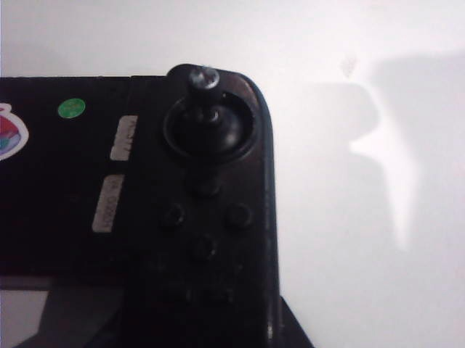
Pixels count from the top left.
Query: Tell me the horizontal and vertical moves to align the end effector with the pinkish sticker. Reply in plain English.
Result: Correction is 7.2 cm to the left and 3.2 cm up.
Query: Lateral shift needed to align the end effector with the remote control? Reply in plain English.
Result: I'd say 2.0 cm to the left.
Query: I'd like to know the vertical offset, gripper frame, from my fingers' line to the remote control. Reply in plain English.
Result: Should be 3.0 cm up.
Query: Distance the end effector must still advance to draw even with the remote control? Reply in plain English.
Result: About 1.8 cm.
